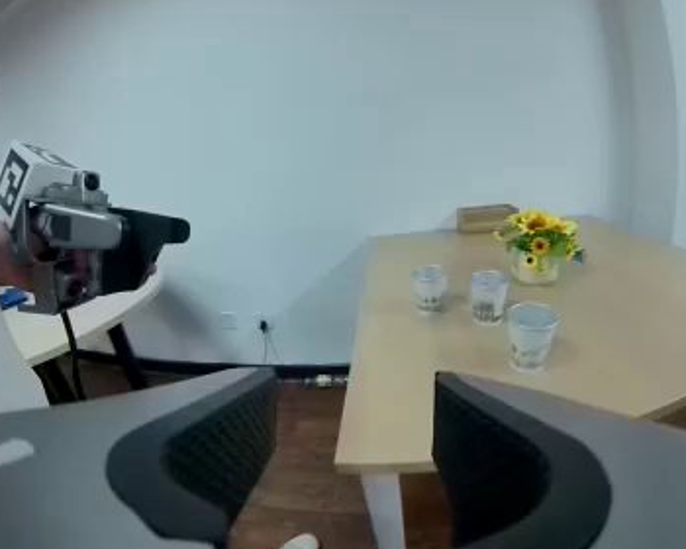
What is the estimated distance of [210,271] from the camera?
4.626 ft

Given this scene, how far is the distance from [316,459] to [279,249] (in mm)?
951

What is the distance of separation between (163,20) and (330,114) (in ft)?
3.18

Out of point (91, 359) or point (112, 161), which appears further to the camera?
point (91, 359)

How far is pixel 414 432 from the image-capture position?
1.187ft

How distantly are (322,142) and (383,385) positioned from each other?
3.299 feet

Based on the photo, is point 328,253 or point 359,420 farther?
point 328,253

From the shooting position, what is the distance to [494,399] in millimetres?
77

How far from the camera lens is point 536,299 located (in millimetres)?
591

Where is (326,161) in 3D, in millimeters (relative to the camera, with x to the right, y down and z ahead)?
(-71, -468, 1167)

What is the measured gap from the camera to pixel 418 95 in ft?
3.38

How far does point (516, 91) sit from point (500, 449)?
1.39m

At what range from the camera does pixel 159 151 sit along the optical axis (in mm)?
1206

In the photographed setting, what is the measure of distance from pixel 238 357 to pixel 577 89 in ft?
7.07

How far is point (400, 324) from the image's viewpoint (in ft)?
1.93

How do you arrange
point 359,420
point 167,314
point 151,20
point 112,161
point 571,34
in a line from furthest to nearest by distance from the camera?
point 167,314 → point 112,161 → point 151,20 → point 571,34 → point 359,420

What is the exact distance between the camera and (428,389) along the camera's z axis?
1.385 feet

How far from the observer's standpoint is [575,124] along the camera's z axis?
99.5 centimetres

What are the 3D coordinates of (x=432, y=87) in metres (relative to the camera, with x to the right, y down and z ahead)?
(0.363, -0.746, 1.012)

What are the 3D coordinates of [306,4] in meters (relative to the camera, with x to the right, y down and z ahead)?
(-0.158, -1.102, 0.916)

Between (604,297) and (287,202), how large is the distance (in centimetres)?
115.6

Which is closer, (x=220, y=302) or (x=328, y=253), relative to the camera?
(x=328, y=253)

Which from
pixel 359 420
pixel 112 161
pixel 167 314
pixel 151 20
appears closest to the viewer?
pixel 359 420
